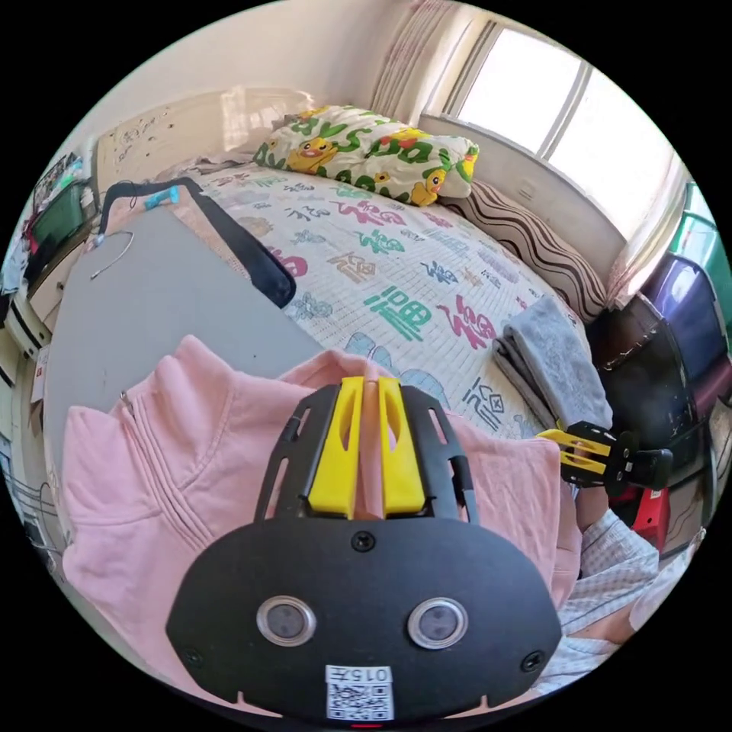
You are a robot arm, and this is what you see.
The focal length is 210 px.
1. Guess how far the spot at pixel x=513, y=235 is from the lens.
about 0.947 m
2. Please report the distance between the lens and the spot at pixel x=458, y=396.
about 0.357 m
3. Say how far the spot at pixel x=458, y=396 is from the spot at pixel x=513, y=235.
about 1.266 m
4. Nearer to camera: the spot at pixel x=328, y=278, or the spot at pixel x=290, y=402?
the spot at pixel x=290, y=402
